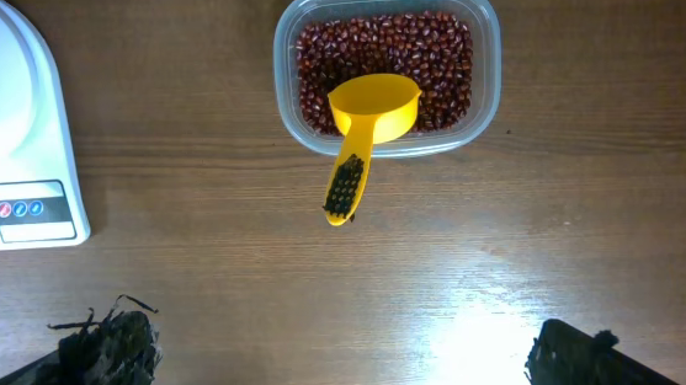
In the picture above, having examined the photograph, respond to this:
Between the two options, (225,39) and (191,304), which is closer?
(225,39)

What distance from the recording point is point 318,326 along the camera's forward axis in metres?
0.393

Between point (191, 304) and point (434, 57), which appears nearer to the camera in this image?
point (434, 57)

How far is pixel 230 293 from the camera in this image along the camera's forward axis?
387 millimetres

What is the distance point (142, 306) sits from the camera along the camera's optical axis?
389 mm

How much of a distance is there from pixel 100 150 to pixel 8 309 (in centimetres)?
18.6

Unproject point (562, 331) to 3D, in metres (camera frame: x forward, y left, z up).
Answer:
(0.085, -0.047, -0.030)

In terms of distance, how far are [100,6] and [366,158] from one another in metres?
0.283

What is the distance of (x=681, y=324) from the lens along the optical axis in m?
0.393

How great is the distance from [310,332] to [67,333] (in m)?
0.240

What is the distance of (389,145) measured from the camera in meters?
0.294

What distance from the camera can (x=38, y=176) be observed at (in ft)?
1.131

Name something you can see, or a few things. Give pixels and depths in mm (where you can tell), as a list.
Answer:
- clear plastic container (487, 43)
- bright-yellow scoop (370, 105): 276 mm

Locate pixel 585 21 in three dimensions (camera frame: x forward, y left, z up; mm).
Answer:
(345, -213, 151)

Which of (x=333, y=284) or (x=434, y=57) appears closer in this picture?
(x=434, y=57)

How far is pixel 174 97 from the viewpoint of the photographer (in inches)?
13.99

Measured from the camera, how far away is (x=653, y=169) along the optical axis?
0.367m

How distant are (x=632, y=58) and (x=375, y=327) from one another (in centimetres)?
34.3
